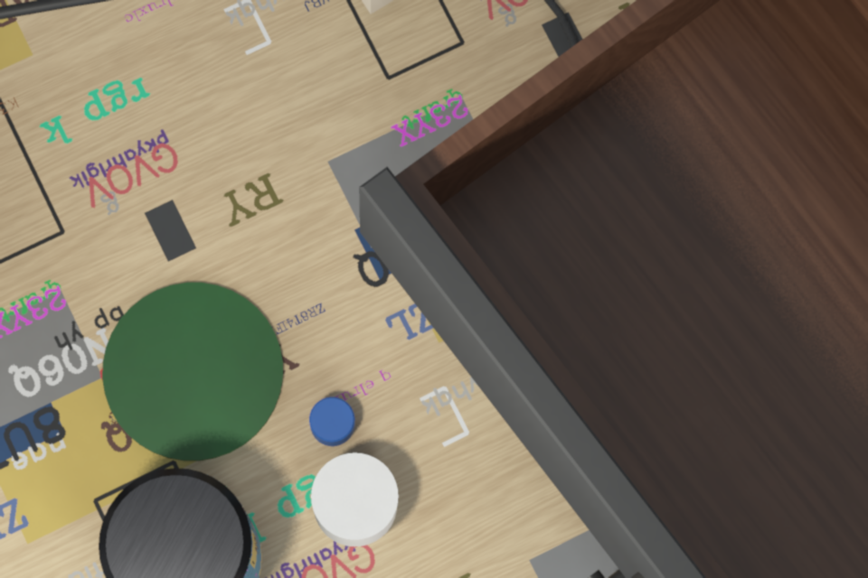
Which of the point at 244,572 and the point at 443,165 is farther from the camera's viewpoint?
the point at 244,572

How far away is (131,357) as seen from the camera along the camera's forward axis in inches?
47.43

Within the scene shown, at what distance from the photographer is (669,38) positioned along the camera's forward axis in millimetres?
848

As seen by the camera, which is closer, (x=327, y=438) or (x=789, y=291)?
(x=789, y=291)

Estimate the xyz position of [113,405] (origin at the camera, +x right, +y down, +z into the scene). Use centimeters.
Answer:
(-17.1, 6.2, 120.0)

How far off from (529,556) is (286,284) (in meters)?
0.197

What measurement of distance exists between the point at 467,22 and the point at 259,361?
0.734 ft

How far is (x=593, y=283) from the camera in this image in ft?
2.721

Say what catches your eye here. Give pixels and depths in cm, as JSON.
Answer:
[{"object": "cylinder", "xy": [332, 421], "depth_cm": 118.4}]

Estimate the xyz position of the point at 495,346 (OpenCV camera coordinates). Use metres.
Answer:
(0.021, 0.019, 0.751)

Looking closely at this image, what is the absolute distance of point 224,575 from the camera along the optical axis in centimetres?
107.9

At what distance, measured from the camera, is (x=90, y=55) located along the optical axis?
48.83 inches

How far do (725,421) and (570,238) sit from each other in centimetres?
8.8

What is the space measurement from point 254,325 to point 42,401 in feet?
0.394

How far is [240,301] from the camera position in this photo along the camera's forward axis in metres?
1.212

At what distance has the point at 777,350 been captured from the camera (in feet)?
2.711

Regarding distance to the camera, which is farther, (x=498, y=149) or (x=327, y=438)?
(x=327, y=438)

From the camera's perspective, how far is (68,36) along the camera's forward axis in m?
1.242
